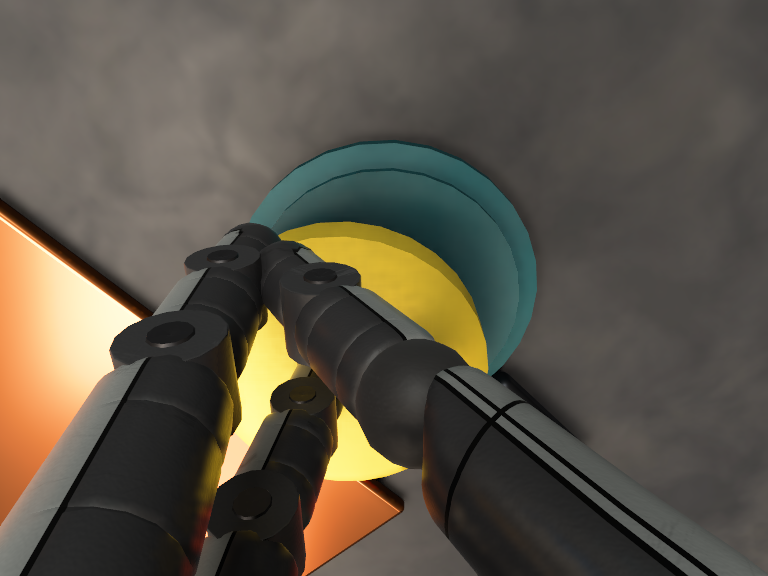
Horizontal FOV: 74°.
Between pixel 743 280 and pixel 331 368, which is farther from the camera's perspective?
pixel 743 280

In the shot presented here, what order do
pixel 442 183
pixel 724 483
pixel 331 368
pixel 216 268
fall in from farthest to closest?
1. pixel 724 483
2. pixel 442 183
3. pixel 216 268
4. pixel 331 368

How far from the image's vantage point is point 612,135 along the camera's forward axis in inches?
6.94

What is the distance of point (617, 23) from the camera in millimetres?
161

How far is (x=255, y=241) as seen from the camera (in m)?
0.123

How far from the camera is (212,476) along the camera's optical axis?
0.211 feet

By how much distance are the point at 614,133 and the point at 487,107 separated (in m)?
0.045

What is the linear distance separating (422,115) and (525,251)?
61 mm

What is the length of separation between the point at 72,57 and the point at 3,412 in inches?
6.21

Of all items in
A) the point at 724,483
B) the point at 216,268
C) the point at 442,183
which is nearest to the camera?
the point at 216,268

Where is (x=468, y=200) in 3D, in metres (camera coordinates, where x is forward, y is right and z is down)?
(0.175, 0.029, -0.030)

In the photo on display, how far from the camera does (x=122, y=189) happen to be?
189mm

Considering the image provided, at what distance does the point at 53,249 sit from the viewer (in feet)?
0.634

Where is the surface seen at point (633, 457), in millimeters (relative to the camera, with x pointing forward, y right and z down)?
(240, 117, 79)

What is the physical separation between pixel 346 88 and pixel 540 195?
7.8 centimetres

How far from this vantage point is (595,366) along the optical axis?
21.8 cm

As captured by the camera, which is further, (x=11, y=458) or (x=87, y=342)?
(x=11, y=458)

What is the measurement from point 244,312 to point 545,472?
0.206ft

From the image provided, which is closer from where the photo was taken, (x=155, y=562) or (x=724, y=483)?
(x=155, y=562)

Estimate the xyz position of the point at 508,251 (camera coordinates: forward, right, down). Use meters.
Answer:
(0.183, 0.044, -0.013)

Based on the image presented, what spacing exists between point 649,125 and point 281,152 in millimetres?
127

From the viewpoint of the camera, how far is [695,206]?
18.7cm

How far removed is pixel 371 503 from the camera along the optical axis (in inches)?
9.70
